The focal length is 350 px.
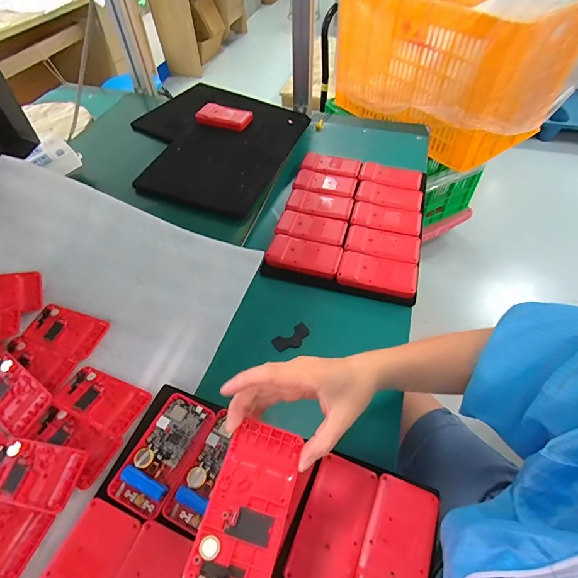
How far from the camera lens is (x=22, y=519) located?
0.365m

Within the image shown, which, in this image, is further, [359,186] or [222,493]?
[359,186]

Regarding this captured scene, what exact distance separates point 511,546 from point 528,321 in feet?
0.742

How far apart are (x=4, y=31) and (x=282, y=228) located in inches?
65.50

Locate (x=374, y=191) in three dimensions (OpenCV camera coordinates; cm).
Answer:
(16.6, -18.8, 68.2)

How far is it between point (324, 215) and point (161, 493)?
1.582 ft

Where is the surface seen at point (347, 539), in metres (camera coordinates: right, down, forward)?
(0.057, 0.244, 0.343)

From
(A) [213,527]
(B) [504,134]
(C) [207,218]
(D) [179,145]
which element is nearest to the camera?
(A) [213,527]

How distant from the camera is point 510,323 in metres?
0.401

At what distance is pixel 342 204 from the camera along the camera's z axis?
65.8 centimetres

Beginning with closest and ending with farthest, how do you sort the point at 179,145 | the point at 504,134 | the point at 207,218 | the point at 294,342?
the point at 294,342 → the point at 207,218 → the point at 179,145 → the point at 504,134

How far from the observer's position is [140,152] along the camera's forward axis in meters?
0.782

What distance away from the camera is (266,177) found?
676 millimetres

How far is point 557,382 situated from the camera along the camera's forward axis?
28.1 centimetres

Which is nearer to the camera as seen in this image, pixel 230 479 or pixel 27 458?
pixel 230 479

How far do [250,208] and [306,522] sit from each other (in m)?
0.493

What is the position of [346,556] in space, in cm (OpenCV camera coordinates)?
(5.5, 25.4, 33.5)

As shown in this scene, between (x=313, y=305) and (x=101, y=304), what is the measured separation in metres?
0.320

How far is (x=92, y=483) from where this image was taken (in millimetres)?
390

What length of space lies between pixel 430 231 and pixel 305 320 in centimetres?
121.5

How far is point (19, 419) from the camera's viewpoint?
17.01 inches

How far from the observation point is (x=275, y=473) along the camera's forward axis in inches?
11.93
